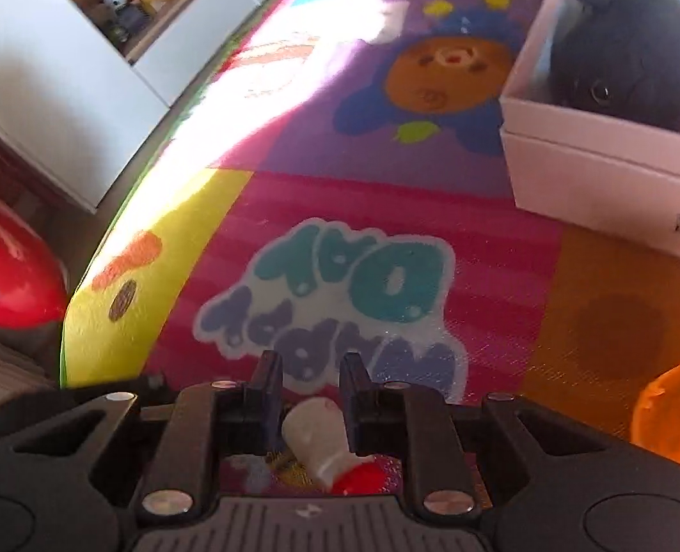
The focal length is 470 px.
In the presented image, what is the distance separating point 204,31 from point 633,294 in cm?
170.4

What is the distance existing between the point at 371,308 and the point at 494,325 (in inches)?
2.32

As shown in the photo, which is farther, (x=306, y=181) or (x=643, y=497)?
(x=306, y=181)

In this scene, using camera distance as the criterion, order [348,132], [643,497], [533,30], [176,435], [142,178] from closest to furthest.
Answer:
1. [643,497]
2. [176,435]
3. [533,30]
4. [348,132]
5. [142,178]

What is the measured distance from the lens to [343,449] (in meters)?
0.17

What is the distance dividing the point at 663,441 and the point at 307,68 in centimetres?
33.7

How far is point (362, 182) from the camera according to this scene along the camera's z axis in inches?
10.40

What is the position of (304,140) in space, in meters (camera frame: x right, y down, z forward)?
(-0.022, -0.089, 0.303)

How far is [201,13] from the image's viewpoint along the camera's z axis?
1.46 metres

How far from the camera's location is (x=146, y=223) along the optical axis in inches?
13.15

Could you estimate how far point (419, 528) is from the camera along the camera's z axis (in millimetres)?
53

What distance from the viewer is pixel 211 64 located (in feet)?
5.03

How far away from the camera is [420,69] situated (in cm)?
29.0

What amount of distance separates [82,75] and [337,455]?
1485mm

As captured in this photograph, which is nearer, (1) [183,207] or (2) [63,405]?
(2) [63,405]

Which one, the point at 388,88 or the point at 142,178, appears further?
the point at 142,178

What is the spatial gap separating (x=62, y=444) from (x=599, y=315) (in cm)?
18.8

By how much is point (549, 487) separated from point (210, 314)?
0.23 metres

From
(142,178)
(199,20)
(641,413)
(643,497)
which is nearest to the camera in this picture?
(643,497)

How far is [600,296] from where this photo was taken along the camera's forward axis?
0.587ft

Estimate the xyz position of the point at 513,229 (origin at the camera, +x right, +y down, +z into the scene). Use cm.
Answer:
(8.1, -2.1, 21.1)

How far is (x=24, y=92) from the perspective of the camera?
1.10 meters

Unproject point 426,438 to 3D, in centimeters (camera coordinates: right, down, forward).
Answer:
(1.5, 2.8, 7.7)
